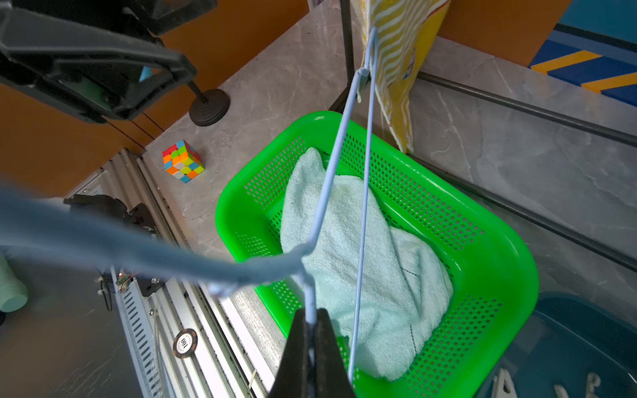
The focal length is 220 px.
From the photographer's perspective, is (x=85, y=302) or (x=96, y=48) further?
(x=85, y=302)

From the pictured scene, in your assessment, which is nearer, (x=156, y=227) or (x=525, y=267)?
(x=525, y=267)

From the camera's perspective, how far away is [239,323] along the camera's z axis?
1.228ft

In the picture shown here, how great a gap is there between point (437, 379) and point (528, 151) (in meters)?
0.376

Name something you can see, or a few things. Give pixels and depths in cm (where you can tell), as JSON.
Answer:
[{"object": "green perforated plastic basket", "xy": [224, 213], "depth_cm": 34.7}, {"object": "plain pale blue-green terry towel", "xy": [338, 265], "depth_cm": 30.8}, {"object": "bare pale blue wire hanger", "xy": [363, 213]}]

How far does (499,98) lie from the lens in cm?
42.0

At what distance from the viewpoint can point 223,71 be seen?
67.5 cm

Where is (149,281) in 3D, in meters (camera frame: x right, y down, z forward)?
(-0.315, 0.158, 0.431)

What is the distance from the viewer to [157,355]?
0.374 meters

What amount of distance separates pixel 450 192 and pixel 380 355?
0.716ft

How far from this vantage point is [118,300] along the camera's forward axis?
1.426ft

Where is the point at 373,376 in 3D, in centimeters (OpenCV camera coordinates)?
(7.9, 21.9, 28.6)

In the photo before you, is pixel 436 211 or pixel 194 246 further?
pixel 194 246

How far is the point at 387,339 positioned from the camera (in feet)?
0.997

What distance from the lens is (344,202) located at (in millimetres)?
376

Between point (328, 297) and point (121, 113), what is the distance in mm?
282

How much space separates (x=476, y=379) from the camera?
0.208 meters

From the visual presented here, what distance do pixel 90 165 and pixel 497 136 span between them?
94.9 centimetres
